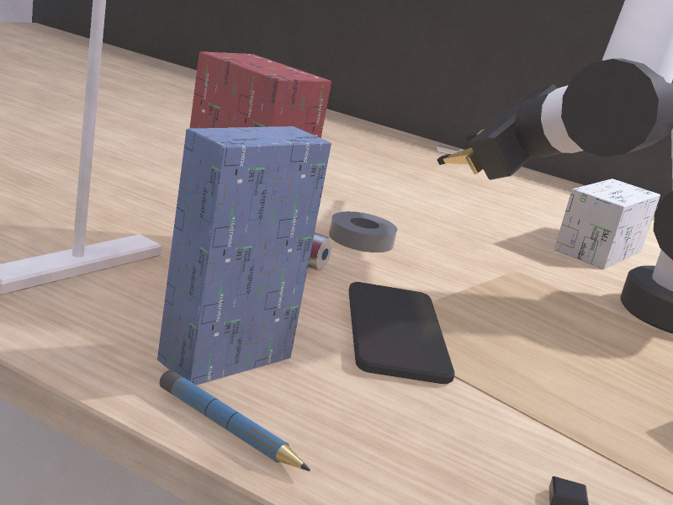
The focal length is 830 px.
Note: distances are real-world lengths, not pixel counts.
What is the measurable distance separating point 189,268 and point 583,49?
3.160 ft

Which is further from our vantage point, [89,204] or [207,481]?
[89,204]

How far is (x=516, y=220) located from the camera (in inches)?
42.43

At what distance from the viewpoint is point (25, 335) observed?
0.574 metres

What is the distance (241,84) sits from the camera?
0.678 metres

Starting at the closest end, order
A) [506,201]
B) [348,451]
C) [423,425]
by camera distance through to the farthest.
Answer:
[348,451] → [423,425] → [506,201]

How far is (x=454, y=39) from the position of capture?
4.574 ft

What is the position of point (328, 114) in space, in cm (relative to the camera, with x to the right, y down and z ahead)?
(-1.4, -24.7, 148.9)

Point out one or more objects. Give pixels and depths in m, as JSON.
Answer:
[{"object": "phone", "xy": [398, 334], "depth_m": 0.666}, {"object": "marker", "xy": [230, 420], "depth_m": 0.505}, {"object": "box", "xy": [240, 248], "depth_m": 0.534}]

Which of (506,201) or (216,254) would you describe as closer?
(216,254)

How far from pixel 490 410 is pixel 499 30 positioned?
0.908 metres

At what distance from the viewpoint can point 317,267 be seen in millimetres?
778

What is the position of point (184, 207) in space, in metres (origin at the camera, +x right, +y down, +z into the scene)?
(-0.097, -0.029, 0.529)

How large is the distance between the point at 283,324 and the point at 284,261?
0.051m

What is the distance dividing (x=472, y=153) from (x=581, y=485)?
0.416 meters

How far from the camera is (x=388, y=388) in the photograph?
600 millimetres

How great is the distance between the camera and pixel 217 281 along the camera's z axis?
53.1 centimetres

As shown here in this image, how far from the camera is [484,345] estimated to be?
0.697 metres
